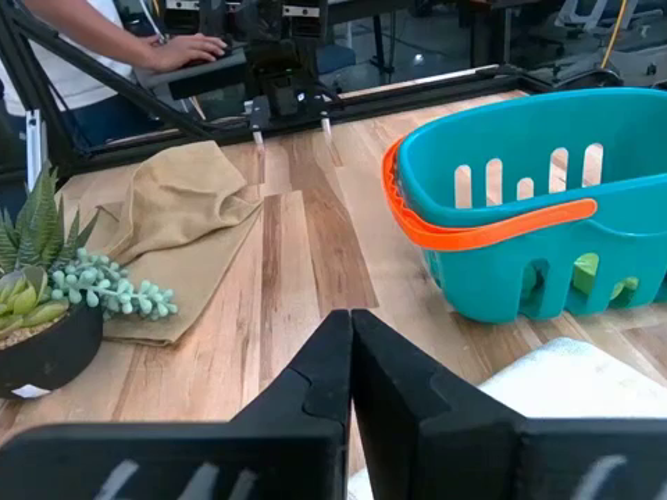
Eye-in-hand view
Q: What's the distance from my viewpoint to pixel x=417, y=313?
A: Maybe 31.6 cm.
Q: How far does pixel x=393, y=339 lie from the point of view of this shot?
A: I'd say 8.7 cm.
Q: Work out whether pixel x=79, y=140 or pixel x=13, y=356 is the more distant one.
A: Pixel x=79, y=140, I'd say.
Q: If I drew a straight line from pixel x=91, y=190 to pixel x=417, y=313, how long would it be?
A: approx 53.0 cm
